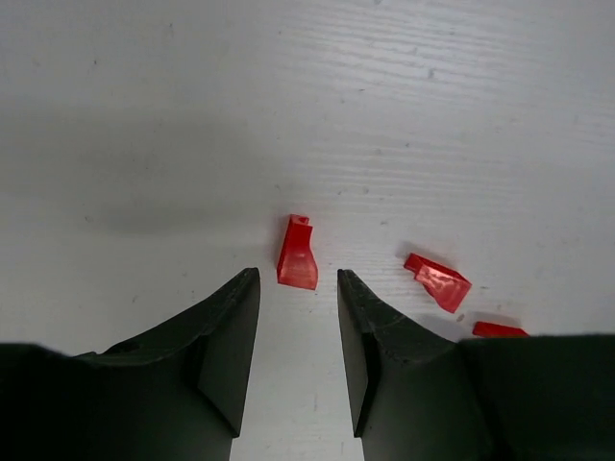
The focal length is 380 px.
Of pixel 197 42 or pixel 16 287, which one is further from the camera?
pixel 16 287

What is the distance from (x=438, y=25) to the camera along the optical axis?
16.8 centimetres

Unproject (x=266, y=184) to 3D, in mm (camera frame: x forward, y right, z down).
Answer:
(181, -21, -24)

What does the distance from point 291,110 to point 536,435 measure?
16.2cm

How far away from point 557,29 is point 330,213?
0.451 feet

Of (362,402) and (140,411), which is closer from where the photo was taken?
(140,411)

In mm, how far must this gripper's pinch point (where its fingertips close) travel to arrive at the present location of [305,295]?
56

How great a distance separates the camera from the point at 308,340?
0.212 m

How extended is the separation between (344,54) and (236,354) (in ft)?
0.440

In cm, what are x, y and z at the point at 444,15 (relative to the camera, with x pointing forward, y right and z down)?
(16.7, 6.0, -9.9)

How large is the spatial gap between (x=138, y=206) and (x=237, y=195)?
4.7cm

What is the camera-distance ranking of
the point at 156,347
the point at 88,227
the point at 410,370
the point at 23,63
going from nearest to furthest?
1. the point at 410,370
2. the point at 156,347
3. the point at 23,63
4. the point at 88,227

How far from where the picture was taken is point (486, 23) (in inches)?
6.70

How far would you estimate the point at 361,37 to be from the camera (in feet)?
0.543

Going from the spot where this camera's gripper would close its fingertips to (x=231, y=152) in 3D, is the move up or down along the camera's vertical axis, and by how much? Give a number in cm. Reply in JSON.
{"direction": "up", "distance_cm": 5.5}

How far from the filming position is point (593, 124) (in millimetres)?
192

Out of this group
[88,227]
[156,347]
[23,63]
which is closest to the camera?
[156,347]

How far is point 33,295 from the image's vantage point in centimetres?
18.3

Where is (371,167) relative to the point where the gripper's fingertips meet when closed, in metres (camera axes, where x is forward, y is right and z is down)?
(0.035, 0.036, -0.050)

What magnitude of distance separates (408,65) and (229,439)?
0.541 feet

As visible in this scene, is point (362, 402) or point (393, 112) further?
point (393, 112)

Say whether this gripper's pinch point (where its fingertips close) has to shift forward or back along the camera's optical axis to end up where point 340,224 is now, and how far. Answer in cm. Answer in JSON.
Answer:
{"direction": "forward", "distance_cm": 4.3}

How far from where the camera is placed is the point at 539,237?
0.210 m

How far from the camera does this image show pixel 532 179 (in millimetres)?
198

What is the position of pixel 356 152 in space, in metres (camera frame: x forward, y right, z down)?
(0.181, 0.023, -0.040)

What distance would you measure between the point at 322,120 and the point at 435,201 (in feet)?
0.237

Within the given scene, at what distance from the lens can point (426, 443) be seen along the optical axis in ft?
0.155
